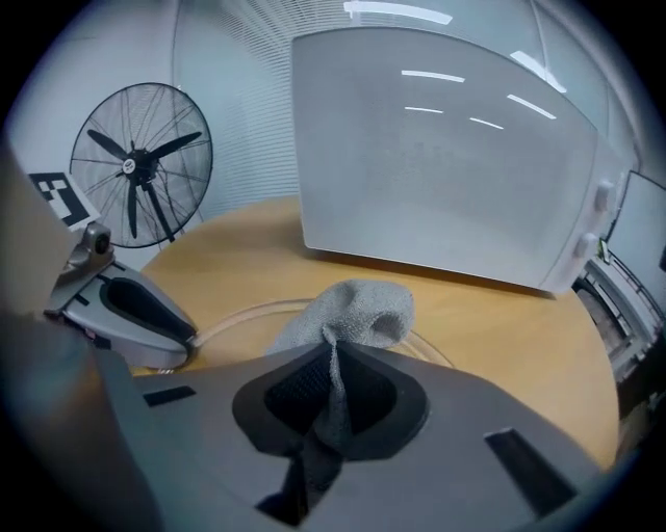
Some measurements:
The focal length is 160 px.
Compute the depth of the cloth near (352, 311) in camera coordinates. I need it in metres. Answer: About 0.107 metres from the camera.
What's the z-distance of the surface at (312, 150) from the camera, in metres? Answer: Somewhere near 0.135 metres.
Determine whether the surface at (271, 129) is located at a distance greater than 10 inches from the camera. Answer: yep
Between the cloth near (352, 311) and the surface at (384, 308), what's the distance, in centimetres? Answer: About 2.2 centimetres, straight-line.
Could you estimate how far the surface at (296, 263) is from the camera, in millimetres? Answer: 220 millimetres.
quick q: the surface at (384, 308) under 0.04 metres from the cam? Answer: nope
